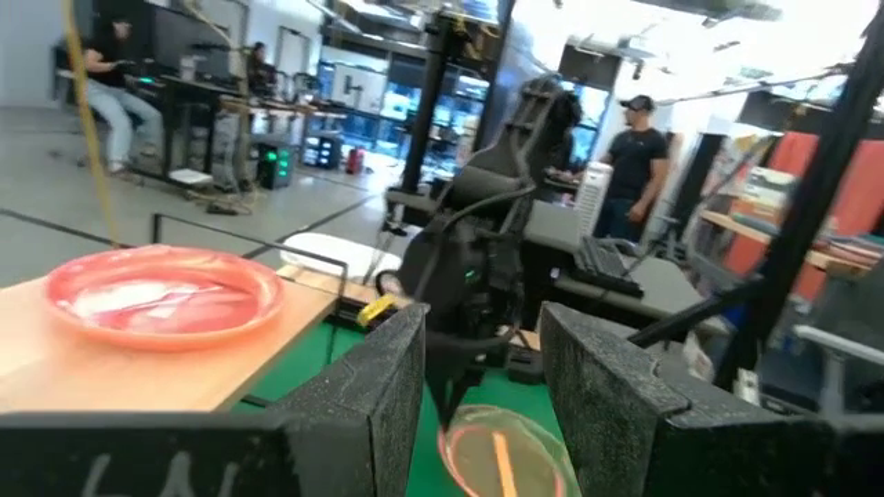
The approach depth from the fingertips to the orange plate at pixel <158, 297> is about 8.0 inches.
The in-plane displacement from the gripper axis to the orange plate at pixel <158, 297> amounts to 8.9 inches to the left and 3.5 inches down.
